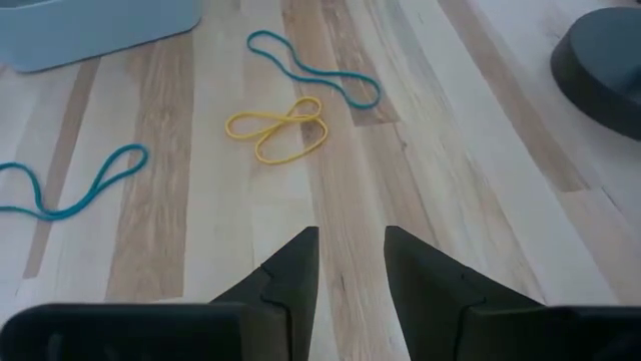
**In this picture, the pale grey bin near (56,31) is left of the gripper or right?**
Left

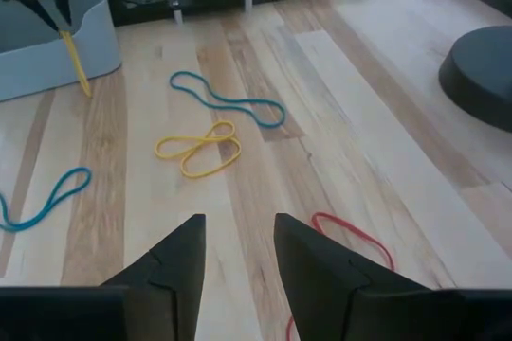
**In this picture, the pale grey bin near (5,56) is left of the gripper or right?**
Left

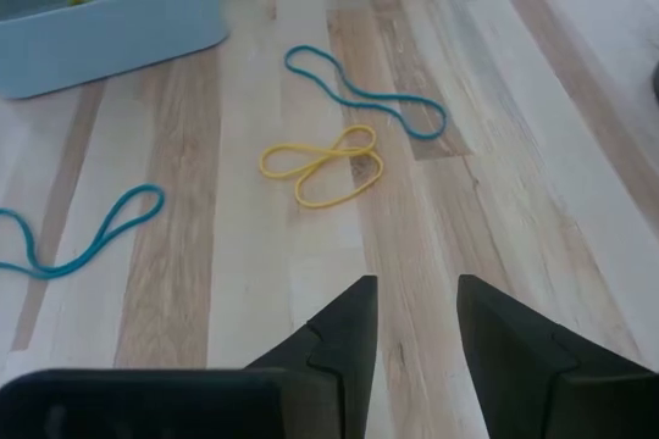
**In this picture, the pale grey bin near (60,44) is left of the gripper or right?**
Left

